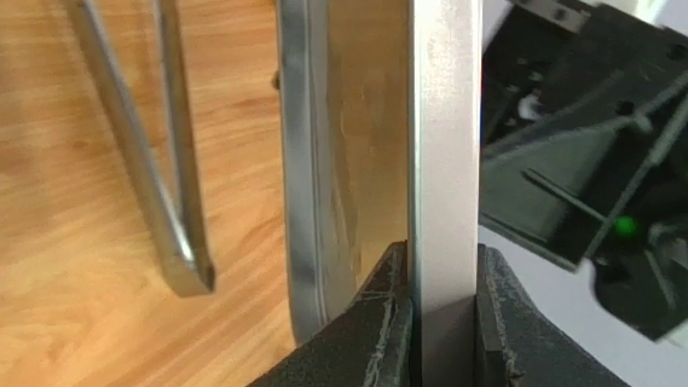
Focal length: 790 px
Tell me the distance from the viewpoint to point (463, 300).
(A) 6.8 inches
(B) 4.5 inches
B

Tell me the distance from the viewpoint to point (636, 173).
(A) 11.3 inches
(B) 7.9 inches
(C) 5.5 inches
(D) 3.8 inches
A

Tell me the distance from the viewpoint to point (84, 263).
(A) 27.3 inches
(B) 18.2 inches
(C) 40.9 inches
B

